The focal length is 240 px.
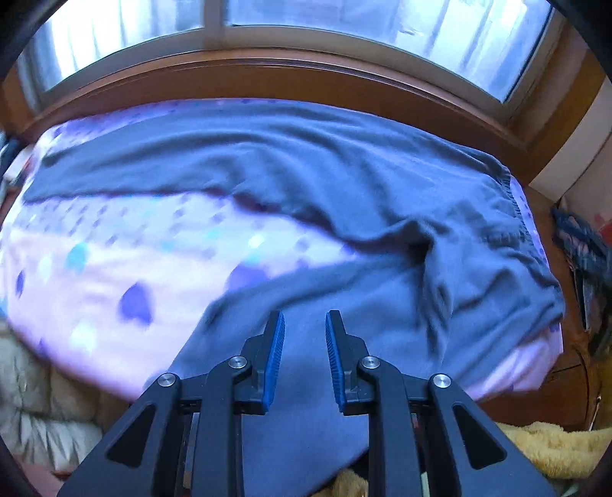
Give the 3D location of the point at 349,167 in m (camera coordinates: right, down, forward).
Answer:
(0.059, -0.115, 0.286)

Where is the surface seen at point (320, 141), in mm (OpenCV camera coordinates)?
(24, -158, 298)

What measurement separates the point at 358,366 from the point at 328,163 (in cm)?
25.6

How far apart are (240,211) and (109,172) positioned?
0.806 ft

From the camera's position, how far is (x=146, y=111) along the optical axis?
31.3 cm

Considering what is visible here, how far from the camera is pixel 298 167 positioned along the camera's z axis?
0.866 feet

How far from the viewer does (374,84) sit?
313mm

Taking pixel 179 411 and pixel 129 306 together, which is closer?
pixel 179 411

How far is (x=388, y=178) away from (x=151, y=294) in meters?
0.304

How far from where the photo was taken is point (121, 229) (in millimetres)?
218

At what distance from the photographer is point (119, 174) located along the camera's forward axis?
0.838 ft

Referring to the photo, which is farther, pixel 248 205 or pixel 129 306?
pixel 248 205

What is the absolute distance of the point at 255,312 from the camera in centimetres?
18.9

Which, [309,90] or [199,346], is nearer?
[199,346]

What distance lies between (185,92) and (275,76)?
6.71 inches

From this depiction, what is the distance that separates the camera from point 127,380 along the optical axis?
0.494ft

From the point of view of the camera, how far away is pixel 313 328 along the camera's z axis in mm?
192

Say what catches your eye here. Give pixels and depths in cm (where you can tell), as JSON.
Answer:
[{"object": "wooden sill", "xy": [306, 77], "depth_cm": 31.2}, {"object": "yellow fluffy blanket", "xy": [555, 447]}, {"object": "lilac patterned sheet", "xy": [115, 260], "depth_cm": 19.7}, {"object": "elastic waistband", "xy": [516, 207]}, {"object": "white padded cover", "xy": [38, 401]}]
